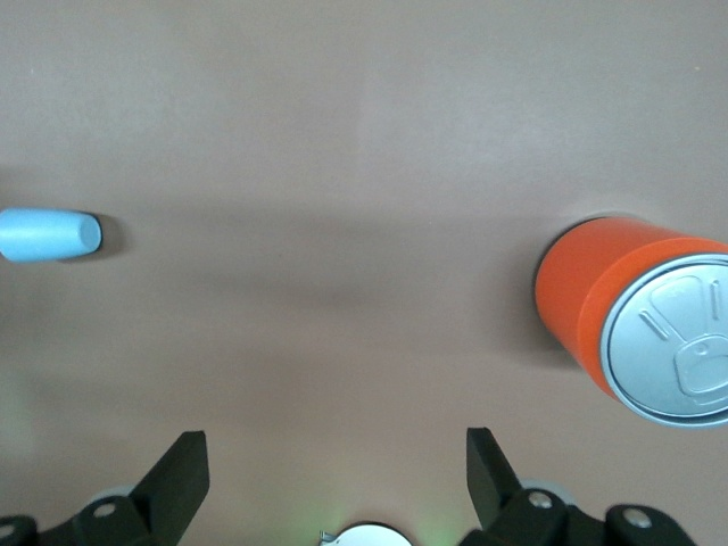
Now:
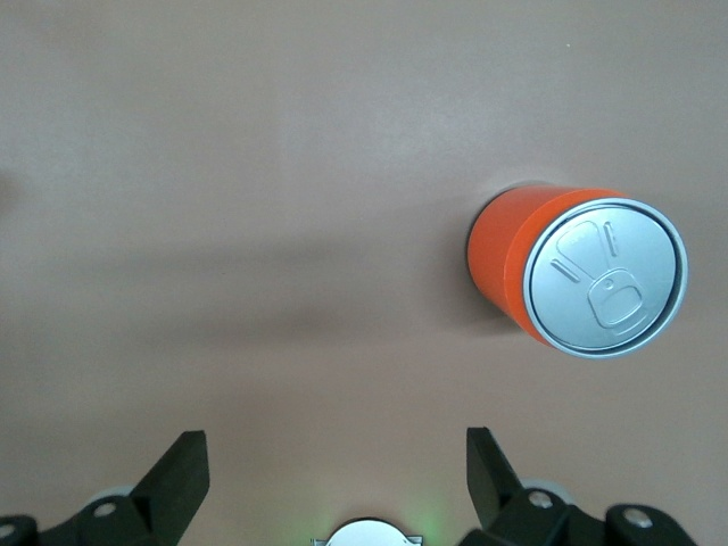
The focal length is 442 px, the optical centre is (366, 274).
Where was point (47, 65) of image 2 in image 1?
[141, 18]
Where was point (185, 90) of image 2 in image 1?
[272, 62]
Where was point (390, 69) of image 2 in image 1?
[490, 69]
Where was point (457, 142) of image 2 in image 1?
[548, 158]
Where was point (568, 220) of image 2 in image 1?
[669, 270]
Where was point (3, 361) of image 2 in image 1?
[58, 302]
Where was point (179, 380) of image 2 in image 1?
[217, 352]
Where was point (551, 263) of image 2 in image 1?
[639, 314]
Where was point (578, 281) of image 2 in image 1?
[666, 339]
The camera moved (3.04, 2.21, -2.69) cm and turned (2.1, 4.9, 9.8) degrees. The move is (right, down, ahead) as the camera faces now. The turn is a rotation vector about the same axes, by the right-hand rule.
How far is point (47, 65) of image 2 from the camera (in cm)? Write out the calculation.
In image 1: (141, 18)
Lens distortion: small
Without the rotation = (141, 18) rotated by (-2.1, -4.9, -9.8) degrees = (55, 73)
Parallax in x = 55 − 47 = 8 px, too small to triangulate
Depth by eye ≈ 57.6 cm
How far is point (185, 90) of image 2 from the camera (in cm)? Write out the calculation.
In image 1: (272, 62)
Lens distortion: small
Without the rotation = (272, 62) rotated by (-2.1, -4.9, -9.8) degrees = (200, 99)
Parallax in x = 200 − 185 = 15 px
Pixels from centre = 200 − 366 = -166 px
Depth = (focal length × move right − pixels from centre × move ahead) / parallax = (442 × 3.04 − (-166) × (-2.69)) / 15 = (1343.68 − 446.54) / 15 = 897.14 / 15 = 59.8 cm
